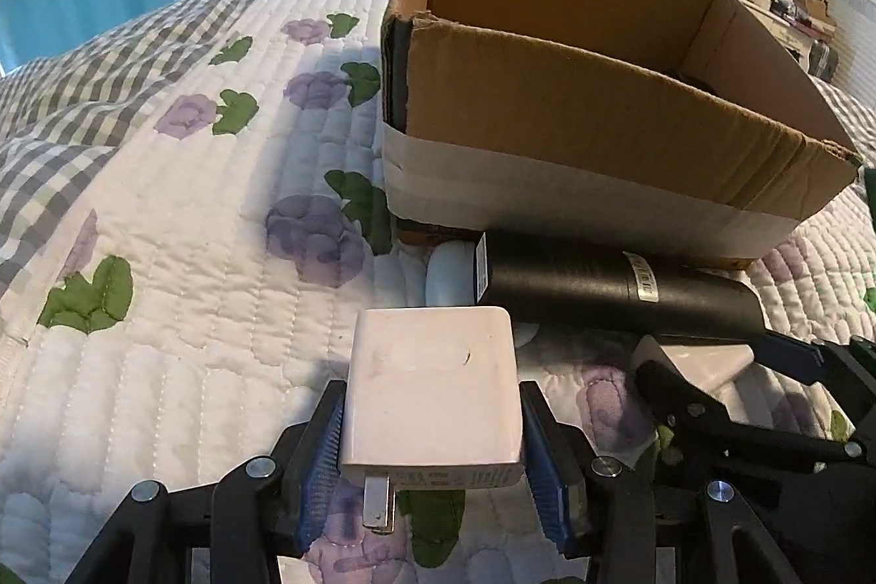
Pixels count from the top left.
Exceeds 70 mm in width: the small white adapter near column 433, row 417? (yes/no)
No.
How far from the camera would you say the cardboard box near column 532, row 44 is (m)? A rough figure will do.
0.09 m.
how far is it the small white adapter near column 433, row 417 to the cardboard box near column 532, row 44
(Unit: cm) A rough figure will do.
10 cm.
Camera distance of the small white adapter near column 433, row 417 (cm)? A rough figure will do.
10 cm.
